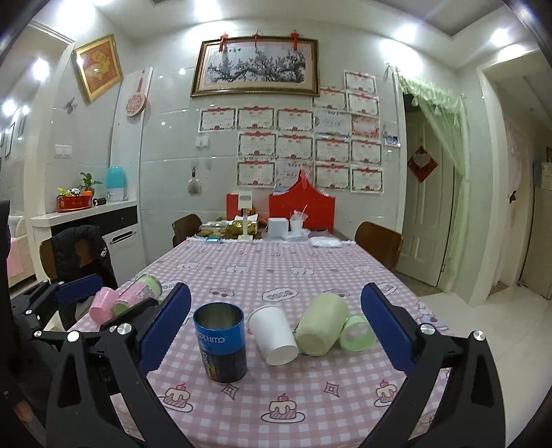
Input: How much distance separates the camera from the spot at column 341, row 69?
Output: 128.9 cm
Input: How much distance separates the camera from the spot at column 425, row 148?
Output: 183.6 cm
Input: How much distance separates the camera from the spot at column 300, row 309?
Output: 45.5 cm
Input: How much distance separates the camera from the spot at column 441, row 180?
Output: 171.5 cm
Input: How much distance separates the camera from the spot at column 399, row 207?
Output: 150.2 cm
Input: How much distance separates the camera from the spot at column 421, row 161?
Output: 191.6 cm
